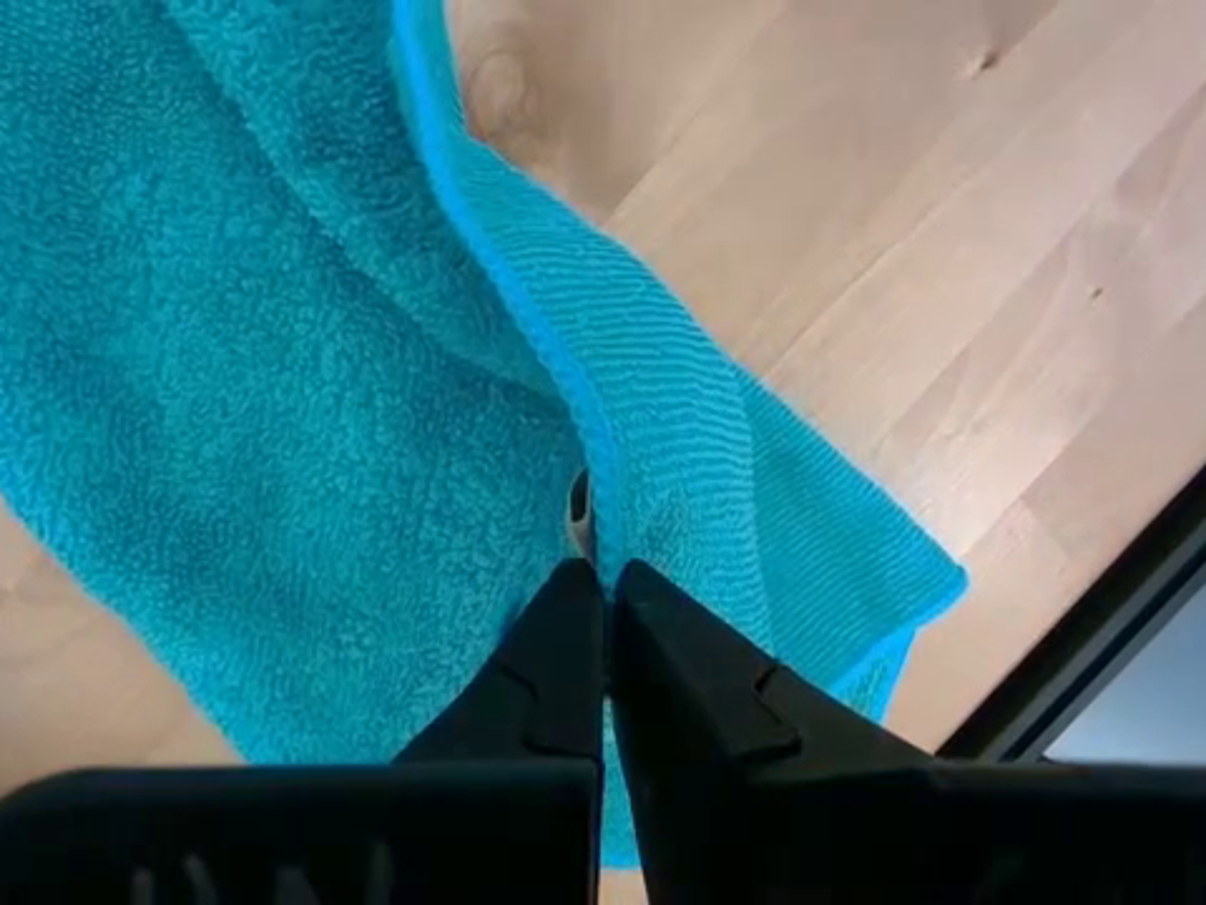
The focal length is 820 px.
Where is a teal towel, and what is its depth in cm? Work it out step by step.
Location: (290, 350)
Edges: (88, 587), (529, 183)
Size in pixels = sqrt((529 - 88)**2 + (587 - 183)**2) = 598 px
True size ~ 12.1 cm
Distance from the camera = focal length * true size / size in pixels = 820 * 12.1 / 598 = 16.6 cm
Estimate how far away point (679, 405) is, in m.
0.141
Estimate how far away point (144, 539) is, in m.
0.168
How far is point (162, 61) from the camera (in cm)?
15.0
